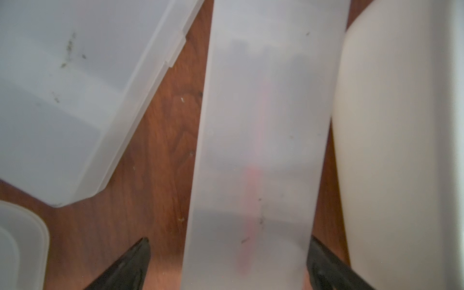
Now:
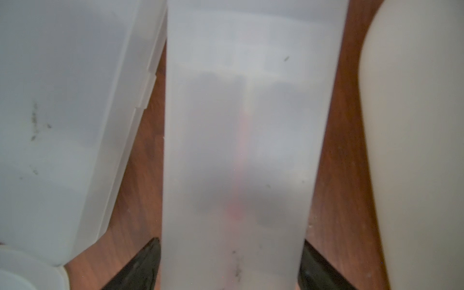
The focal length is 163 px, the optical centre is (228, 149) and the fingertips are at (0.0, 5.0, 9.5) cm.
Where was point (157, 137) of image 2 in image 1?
[175, 98]
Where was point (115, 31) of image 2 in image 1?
out of view
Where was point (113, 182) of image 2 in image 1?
[127, 131]
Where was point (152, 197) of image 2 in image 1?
[161, 156]
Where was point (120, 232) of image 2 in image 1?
[120, 190]
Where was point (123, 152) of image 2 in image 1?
[142, 104]
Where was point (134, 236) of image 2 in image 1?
[135, 196]
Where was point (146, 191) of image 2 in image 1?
[156, 149]
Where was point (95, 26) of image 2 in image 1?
out of view
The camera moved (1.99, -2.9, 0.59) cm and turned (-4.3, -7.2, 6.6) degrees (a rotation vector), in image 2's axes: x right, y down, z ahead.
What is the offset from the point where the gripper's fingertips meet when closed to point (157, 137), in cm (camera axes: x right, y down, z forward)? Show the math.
Same point in image 1: (175, 98)
Lens distortion: small
With the camera's turn undone = (175, 98) rotated by (4.3, 7.2, -6.6) degrees = (190, 92)
Shift in y = 92 - 137 = -45 px
Pixels from centre = 92 - 149 = -57 px
Depth = (focal length * move down - pixels from centre * move ahead) / shift = (163 * (-2.9) - (-57) * 0.59) / (-45) = (-472.7 - (-33.63)) / (-45) = -439.07 / (-45) = 9.8 cm
Right of the camera = (x - centre x) * depth / focal length = (157 - 228) * 9.8 / 163 = -4.3 cm
Down from the camera = (y - centre y) * depth / focal length = (137 - 149) * 9.8 / 163 = -0.7 cm
Offset = (right, down, depth) - fingertips = (-4.3, -0.7, 9.8) - (0.0, 5.0, 9.5) = (-4.3, -5.7, 0.3) cm
Between the fingers? no
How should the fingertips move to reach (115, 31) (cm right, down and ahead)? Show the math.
Same point in image 1: out of view, so can't triangulate
Depth ~ 7.8 cm
Right of the camera ~ -5.5 cm
Down from the camera ~ -5.4 cm
Offset = (right, down, depth) - fingertips = (-5.5, -5.4, 7.8) - (0.0, 5.0, 9.5) = (-5.5, -10.4, -1.7) cm
Between the fingers? no
